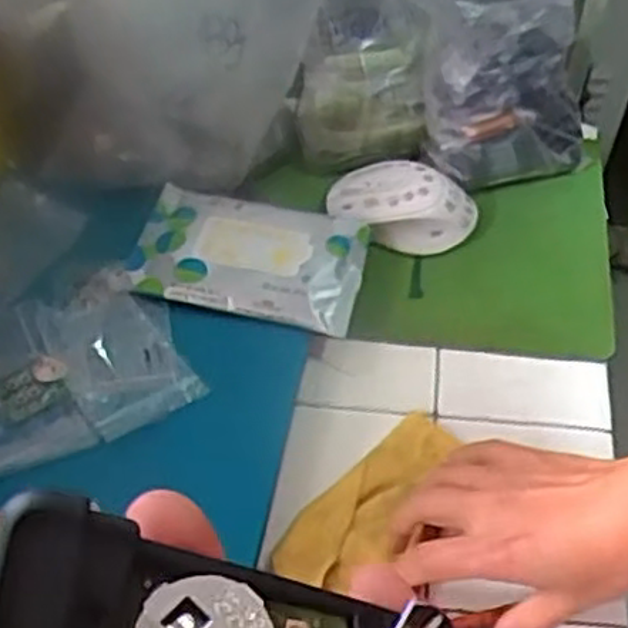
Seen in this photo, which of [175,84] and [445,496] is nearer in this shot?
[445,496]

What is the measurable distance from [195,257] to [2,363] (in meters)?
0.131

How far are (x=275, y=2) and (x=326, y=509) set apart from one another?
0.318 m

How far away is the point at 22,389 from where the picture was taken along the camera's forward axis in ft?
1.742

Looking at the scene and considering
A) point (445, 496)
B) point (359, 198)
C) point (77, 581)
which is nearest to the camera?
point (77, 581)

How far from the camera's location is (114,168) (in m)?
0.615

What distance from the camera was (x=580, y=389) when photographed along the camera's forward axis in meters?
0.570

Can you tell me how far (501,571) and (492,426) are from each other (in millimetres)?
142

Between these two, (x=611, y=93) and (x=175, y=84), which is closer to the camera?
(x=175, y=84)

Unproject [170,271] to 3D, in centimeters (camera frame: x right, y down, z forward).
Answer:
(-8.8, -2.6, 57.9)

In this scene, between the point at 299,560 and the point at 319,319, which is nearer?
the point at 299,560

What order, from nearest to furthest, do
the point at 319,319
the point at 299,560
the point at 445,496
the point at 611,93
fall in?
the point at 445,496 < the point at 299,560 < the point at 319,319 < the point at 611,93

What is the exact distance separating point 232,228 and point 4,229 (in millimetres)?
148

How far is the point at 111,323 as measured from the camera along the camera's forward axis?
559 mm

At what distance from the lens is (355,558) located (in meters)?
0.507

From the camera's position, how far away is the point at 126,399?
528 millimetres

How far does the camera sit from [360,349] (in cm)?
58.2

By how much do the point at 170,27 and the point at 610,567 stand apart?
1.330 ft

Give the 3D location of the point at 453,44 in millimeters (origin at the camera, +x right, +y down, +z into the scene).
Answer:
(93, -179, 629)

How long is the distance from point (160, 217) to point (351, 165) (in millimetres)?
149

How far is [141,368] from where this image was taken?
54.7cm

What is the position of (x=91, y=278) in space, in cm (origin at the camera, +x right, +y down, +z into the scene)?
(-13.7, -2.2, 58.0)

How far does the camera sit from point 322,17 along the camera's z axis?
0.633 metres
